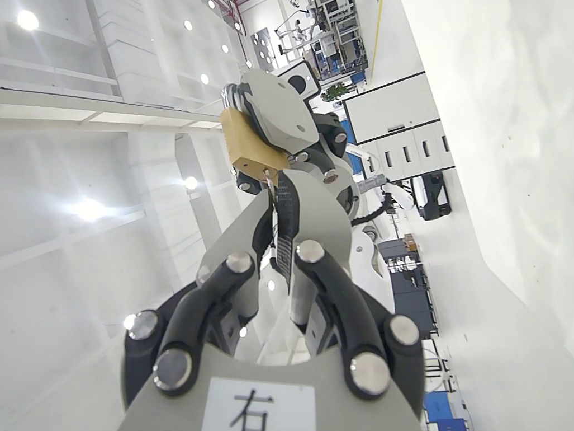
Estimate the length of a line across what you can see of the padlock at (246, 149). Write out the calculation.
Physical span ≈ 2.6 cm
Edges: (232, 165), (259, 136)
Span in pixels = √((259 − 232)² + (165 − 136)²) = 40 px
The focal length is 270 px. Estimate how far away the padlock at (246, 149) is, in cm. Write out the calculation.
Depth = focal length × physical span ÷ span in pixels = 270 × 2.6 ÷ 40 = 17.6 cm
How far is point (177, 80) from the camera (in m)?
5.16
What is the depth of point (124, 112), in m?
3.40
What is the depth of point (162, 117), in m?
4.05
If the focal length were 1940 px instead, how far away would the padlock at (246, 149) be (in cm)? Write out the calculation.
Depth = focal length × physical span ÷ span in pixels = 1940 × 2.6 ÷ 40 = 126.1 cm
